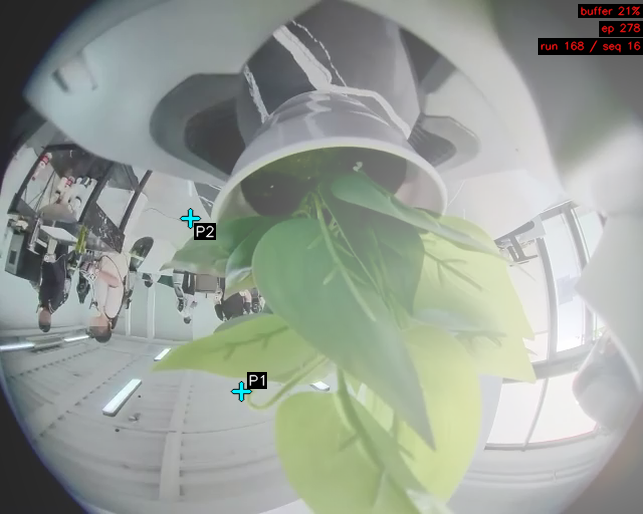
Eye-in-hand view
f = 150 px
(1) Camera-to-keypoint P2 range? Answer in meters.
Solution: In camera coordinates, keypoint P2 has a depth of 1.69 m.
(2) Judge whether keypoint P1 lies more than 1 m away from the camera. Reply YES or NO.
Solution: YES
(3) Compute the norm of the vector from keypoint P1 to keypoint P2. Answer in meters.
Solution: The 3D distance between keypoint P1 and keypoint P2 comes to 3.22 m.
